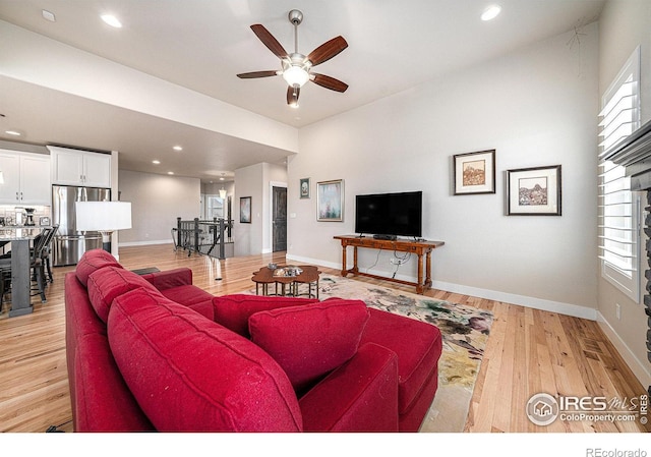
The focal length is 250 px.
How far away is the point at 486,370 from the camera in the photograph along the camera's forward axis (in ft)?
5.81

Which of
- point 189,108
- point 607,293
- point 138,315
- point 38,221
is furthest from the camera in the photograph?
point 38,221

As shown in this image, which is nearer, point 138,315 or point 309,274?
point 138,315

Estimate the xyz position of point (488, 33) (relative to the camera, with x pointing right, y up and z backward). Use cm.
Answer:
(179, 214, -274)

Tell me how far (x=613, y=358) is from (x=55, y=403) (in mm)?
3793

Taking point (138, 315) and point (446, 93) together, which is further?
point (446, 93)

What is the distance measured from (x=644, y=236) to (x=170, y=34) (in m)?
4.59

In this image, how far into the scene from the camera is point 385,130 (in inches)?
168

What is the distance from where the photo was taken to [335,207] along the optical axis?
5062mm

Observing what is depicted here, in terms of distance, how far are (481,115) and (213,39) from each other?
11.3 feet

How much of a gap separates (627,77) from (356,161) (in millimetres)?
3278

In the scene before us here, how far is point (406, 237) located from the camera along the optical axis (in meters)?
3.99

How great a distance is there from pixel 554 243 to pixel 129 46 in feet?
17.9

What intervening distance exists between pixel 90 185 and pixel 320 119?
16.5 feet

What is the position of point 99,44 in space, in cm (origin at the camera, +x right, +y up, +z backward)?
(-266, 216, -294)

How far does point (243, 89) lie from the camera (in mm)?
3939

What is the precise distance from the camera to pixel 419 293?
11.3ft

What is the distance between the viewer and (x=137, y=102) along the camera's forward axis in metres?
3.48

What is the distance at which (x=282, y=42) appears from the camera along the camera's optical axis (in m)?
2.90

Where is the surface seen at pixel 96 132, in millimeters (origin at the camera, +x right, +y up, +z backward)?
(-3941, 1643, -4301)

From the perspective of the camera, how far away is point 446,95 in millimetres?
3588

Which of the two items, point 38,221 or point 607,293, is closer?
point 607,293

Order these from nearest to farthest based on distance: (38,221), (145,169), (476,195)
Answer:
(476,195)
(38,221)
(145,169)
